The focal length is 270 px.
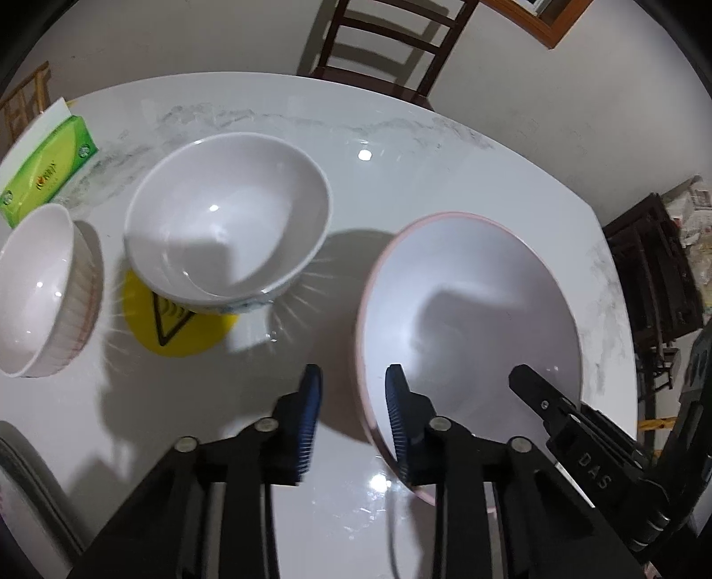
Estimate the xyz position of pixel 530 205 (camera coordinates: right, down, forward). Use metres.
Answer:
(0.249, -0.139, 0.314)

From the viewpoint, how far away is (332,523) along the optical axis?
0.437 feet

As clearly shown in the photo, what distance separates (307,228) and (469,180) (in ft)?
0.762

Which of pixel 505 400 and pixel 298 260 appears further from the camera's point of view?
pixel 505 400

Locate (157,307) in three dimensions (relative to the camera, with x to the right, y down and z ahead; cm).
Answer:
(-13.1, 0.3, 14.8)

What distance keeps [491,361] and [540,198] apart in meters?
0.326

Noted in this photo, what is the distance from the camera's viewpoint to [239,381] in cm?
15.1

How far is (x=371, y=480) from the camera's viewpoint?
15.0cm

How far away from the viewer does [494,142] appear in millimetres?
353

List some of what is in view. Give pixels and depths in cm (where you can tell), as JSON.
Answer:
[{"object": "yellow mat", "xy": [178, 325], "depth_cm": 14.9}, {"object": "ribbed white bowl", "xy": [39, 289]}, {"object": "green tissue box", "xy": [49, 174]}, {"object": "white marble table", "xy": [400, 147], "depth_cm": 26.6}]

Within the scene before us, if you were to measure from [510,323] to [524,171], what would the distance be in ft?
1.124

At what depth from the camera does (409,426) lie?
0.077m

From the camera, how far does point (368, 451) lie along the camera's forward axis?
0.513 feet

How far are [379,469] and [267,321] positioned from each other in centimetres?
12.1

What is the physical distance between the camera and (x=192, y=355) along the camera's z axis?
0.147 m

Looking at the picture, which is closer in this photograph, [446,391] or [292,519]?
[292,519]

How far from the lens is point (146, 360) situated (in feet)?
0.444

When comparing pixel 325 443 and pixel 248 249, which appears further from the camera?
pixel 248 249
